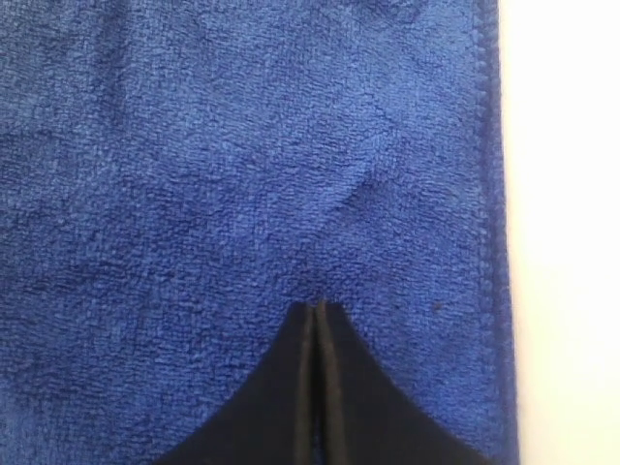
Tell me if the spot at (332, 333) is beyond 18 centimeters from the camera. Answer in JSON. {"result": false}
